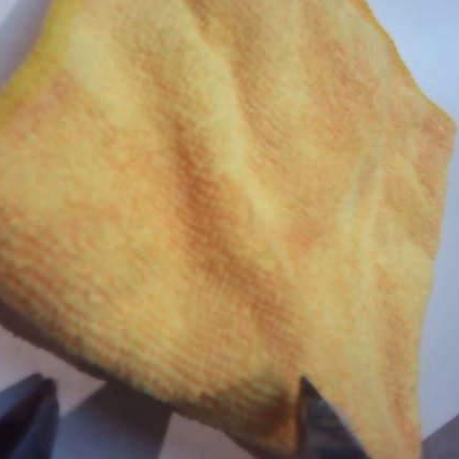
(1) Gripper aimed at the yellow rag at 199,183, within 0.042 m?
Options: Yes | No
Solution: Yes
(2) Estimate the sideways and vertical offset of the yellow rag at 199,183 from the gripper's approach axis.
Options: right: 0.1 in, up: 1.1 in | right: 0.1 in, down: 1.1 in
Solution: right: 0.1 in, up: 1.1 in
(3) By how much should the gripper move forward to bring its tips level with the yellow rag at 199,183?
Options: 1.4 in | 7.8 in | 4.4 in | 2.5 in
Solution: 1.4 in
